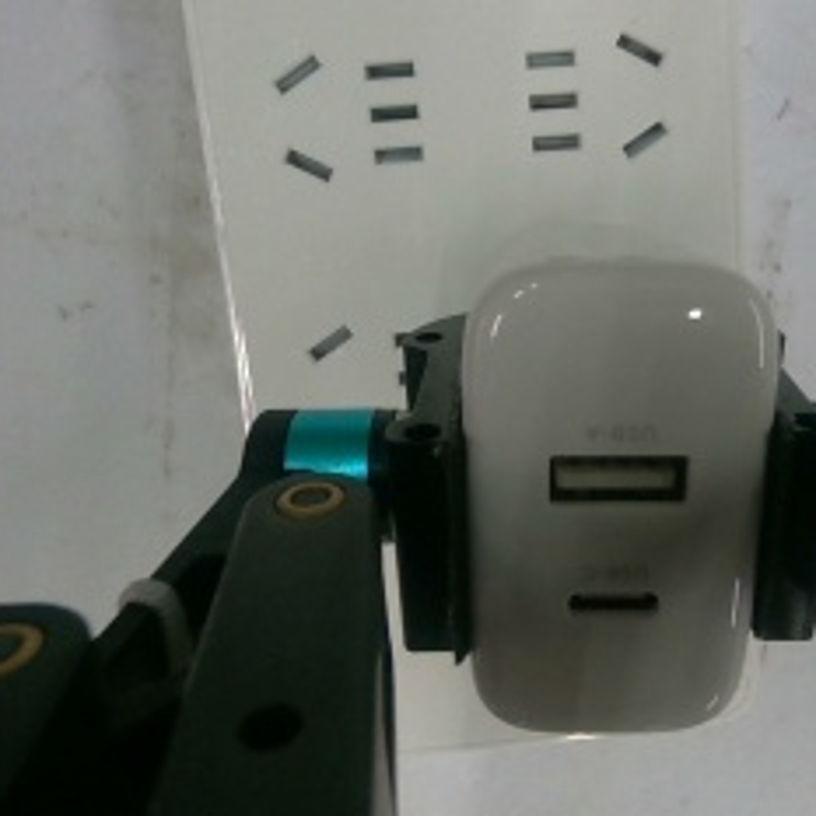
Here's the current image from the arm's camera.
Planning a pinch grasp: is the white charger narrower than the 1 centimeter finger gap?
No
